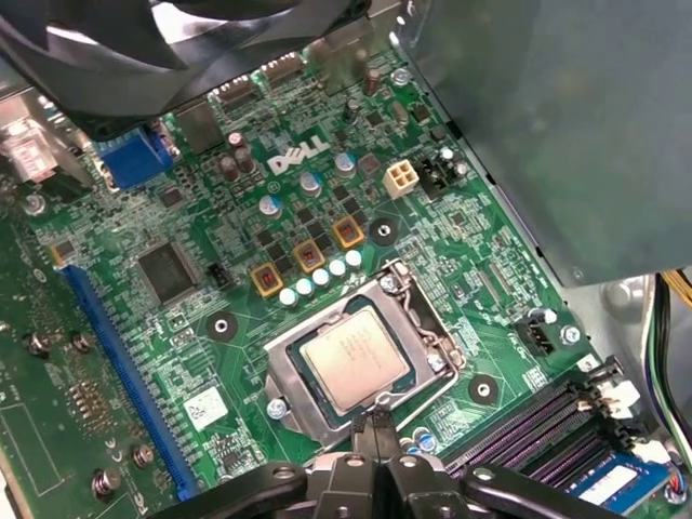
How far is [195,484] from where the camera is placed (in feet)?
0.499

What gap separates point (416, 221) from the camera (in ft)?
0.599

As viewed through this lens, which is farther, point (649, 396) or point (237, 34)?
point (649, 396)

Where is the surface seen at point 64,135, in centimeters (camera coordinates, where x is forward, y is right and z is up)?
(16.1, -10.7, 4.9)

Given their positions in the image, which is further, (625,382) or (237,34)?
(625,382)

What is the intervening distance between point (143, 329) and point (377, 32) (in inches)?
6.09

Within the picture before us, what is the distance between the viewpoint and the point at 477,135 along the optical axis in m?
0.189

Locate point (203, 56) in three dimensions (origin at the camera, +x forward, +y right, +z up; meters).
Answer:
(0.128, -0.043, 0.063)

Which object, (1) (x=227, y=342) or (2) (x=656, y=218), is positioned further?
(1) (x=227, y=342)

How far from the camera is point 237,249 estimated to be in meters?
0.174

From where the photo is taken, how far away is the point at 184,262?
0.171m

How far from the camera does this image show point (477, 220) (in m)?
0.185

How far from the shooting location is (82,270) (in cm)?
16.6

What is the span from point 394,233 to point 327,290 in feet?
0.123

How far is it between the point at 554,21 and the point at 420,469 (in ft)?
0.432

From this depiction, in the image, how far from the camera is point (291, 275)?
0.562ft

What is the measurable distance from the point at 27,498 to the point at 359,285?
11.7 centimetres

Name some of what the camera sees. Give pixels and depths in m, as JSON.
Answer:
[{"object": "fan", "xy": [163, 44], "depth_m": 0.114}, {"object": "cpu", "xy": [356, 355], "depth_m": 0.164}, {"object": "motherboard socket", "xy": [283, 381], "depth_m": 0.163}]
